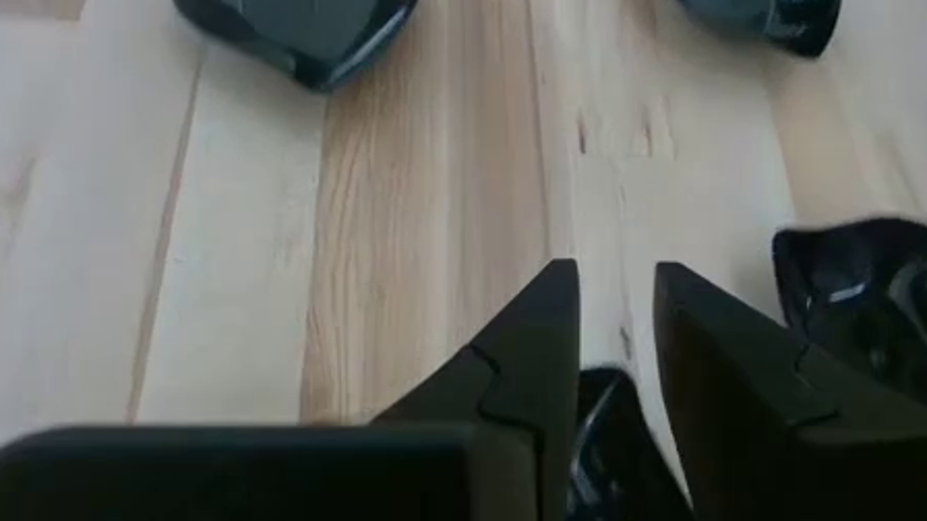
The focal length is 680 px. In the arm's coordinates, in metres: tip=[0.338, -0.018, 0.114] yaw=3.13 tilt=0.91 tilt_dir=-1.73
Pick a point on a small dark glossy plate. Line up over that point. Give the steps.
Small dark glossy plate: at (619, 431)
Going straight down, the gripper lands at: (516, 423)
Offset right in the image ≈ 0.027 m
Offset up in the image ≈ -0.006 m
Image right, in the arm's axes = (cos(yaw), sin(yaw)) = (cos(3.13), sin(3.13)) = (-1.000, 0.012)
Image up, in the arm's axes = (-sin(yaw), cos(yaw)) = (-0.012, -1.000)
Move = offset right · image right + offset up · image up = 0.027 · (-1.000, 0.012) + (-0.006) · (-0.012, -1.000) = (-0.027, 0.006) m
New position = tip + move = (0.338, -0.018) + (-0.027, 0.006) = (0.311, -0.012) m
Distance to move = √((-0.027)² + 0.006²) = 0.028 m
Lined up before the move (within 0.02 m)? 0.028 ≥ 0.02, so no
